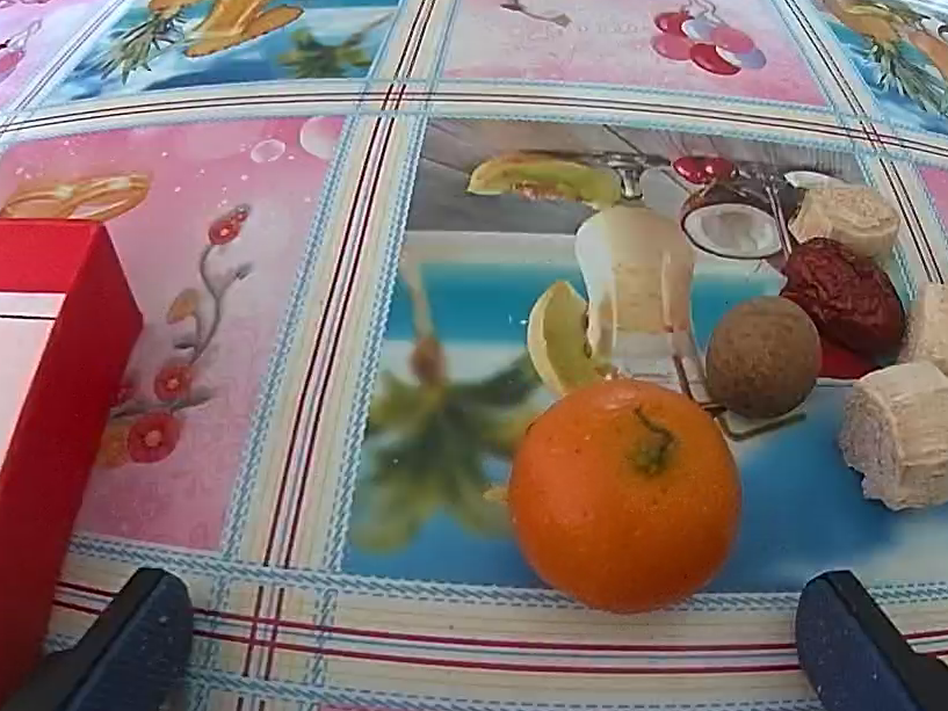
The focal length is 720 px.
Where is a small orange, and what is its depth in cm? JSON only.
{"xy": [626, 480], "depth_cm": 9.6}
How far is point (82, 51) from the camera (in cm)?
22.7
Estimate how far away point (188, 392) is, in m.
0.14
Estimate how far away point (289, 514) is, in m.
0.12
